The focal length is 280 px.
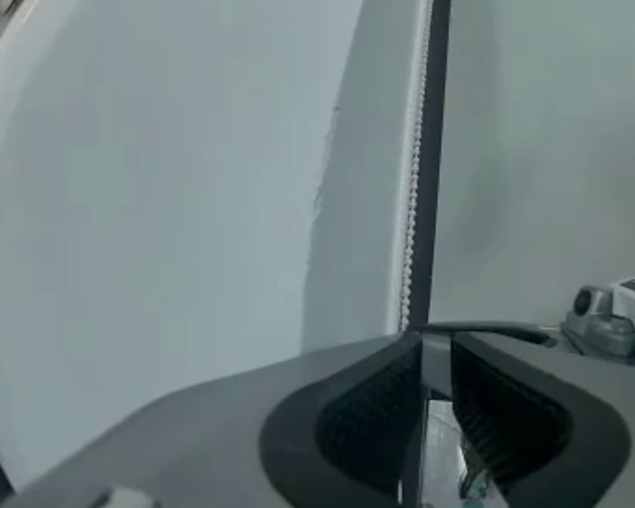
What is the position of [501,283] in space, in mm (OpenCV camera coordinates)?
(169, 35, 228)

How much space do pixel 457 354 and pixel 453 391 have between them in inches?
0.75

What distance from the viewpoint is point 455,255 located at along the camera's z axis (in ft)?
0.823

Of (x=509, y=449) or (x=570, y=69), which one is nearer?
(x=509, y=449)

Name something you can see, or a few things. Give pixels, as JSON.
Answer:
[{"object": "chain", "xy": [410, 229]}]

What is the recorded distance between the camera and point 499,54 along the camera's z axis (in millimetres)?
227

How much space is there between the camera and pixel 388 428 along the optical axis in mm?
87

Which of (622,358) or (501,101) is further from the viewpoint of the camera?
(501,101)

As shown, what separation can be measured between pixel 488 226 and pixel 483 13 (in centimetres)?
29.1

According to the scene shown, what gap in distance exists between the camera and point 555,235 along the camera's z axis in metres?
0.201

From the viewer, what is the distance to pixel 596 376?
49mm

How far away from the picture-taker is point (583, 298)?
128mm

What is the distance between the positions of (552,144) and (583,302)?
0.179m

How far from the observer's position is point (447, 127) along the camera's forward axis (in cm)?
25.7

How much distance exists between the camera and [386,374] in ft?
0.279

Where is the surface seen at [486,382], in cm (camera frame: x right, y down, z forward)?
(4.9, 4.3, 7.6)

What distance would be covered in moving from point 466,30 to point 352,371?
1.278ft
